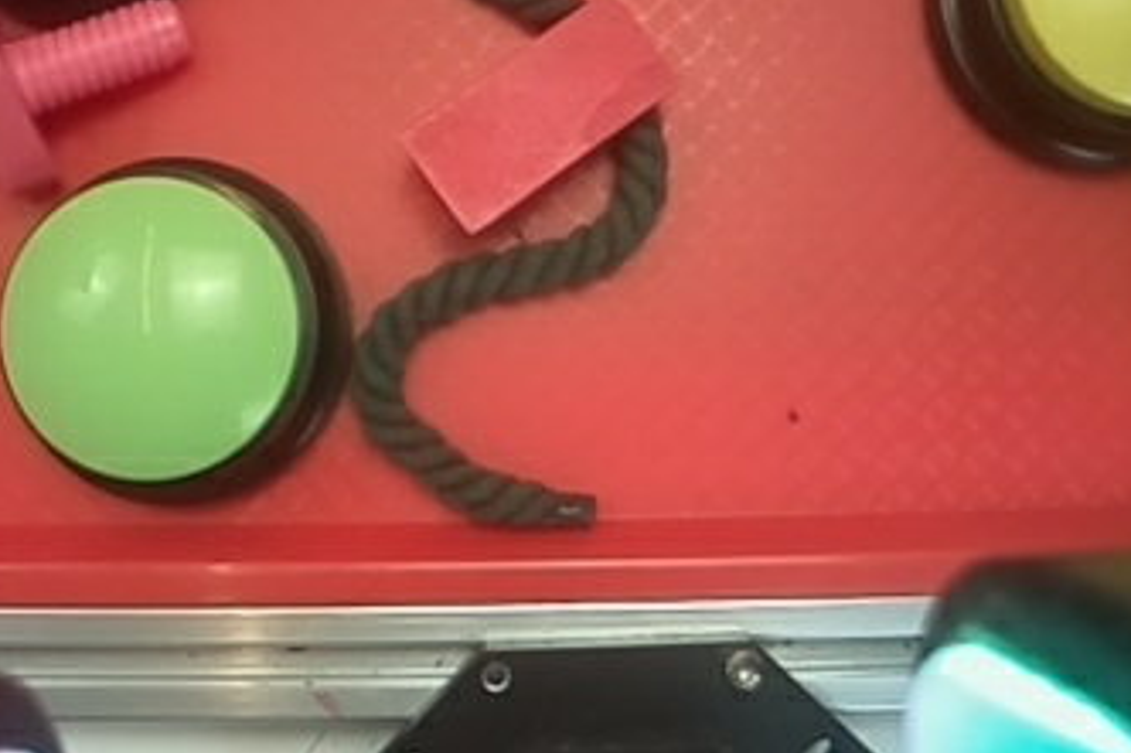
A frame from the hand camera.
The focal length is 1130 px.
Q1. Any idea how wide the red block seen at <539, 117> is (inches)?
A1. Best guess: 1.2 in.

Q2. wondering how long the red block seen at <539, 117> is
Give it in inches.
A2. I'd put the red block seen at <539, 117> at 2.6 in.

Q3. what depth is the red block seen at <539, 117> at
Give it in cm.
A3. Somewhere near 27.0 cm.

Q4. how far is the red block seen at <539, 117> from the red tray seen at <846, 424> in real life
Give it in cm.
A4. Looks like 11.1 cm.

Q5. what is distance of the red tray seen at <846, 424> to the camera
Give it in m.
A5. Approximately 0.290 m.

